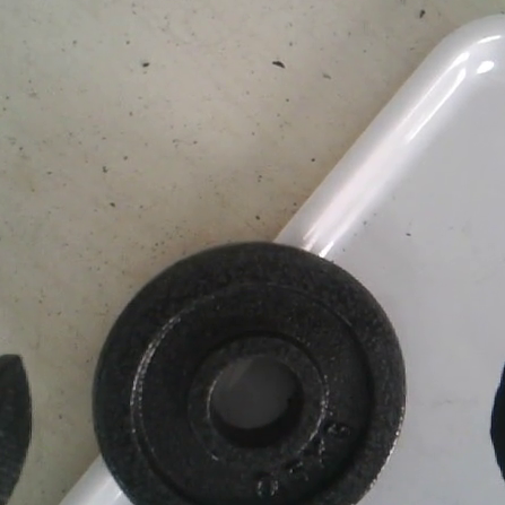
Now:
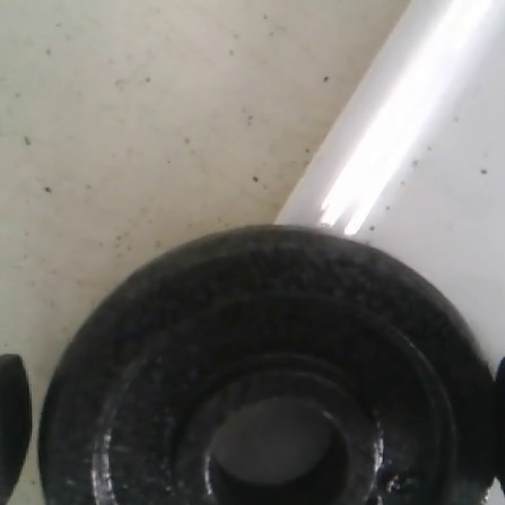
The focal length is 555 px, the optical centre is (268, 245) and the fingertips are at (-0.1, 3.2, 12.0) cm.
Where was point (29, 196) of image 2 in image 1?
[98, 206]
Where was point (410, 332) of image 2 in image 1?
[353, 320]
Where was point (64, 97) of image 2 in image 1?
[136, 145]
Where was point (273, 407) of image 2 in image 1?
[258, 363]
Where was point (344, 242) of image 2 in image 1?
[317, 258]
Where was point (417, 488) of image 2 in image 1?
[347, 435]
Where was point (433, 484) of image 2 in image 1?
[358, 434]
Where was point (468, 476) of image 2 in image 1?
[383, 428]
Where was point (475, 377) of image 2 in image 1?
[391, 355]
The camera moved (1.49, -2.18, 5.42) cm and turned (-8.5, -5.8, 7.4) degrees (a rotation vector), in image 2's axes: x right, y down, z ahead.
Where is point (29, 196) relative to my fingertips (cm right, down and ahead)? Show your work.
In image 1: (98, 206)
Lens distortion: small
Corrected for the turn = (98, 206) rotated by (8.5, 5.8, -7.4) degrees = (146, 143)
Shift in x = 146 - 29 = 117 px
Pixels from centre = 146 - 268 = -122 px
Depth = (focal length * move right - pixels from centre * move ahead) / shift = (555 * 1.49 - (-122) * 5.42) / 117 = (826.95 - (-661.24)) / 117 = 1488.19 / 117 = 12.7 cm
Right of the camera = (x - centre x) * depth / focal length = (29 - 268) * 12.7 / 555 = -5.5 cm
Down from the camera = (y - centre y) * depth / focal length = (196 - 245) * 12.7 / 555 = -1.1 cm
Offset = (right, down, depth) - fingertips = (-5.5, -1.1, 12.7) - (-0.1, 3.2, 12.0) = (-5.4, -4.3, 0.7) cm
Is that point where the fingertips would close? no
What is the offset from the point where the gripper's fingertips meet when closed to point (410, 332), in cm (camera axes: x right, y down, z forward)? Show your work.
In image 1: (353, 320)
Lens distortion: small
Corrected for the turn = (353, 320) rotated by (8.5, 5.8, -7.4) degrees = (414, 223)
Shift in y = 223 - 332 = -109 px
Pixels from centre = 223 - 245 = -22 px
Depth = (focal length * move down - pixels from centre * move ahead) / shift = (555 * (-2.18) - (-22) * 5.42) / (-109) = (-1209.9 - (-119.24)) / (-109) = -1090.66 / (-109) = 10.0 cm
Right of the camera = (x - centre x) * depth / focal length = (410 - 268) * 10.0 / 555 = 2.6 cm
Down from the camera = (y - centre y) * depth / focal length = (332 - 245) * 10.0 / 555 = 1.6 cm
Offset = (right, down, depth) - fingertips = (2.6, 1.6, 10.0) - (-0.1, 3.2, 12.0) = (2.7, -1.6, -2.0) cm
Is that point where the fingertips would close? no
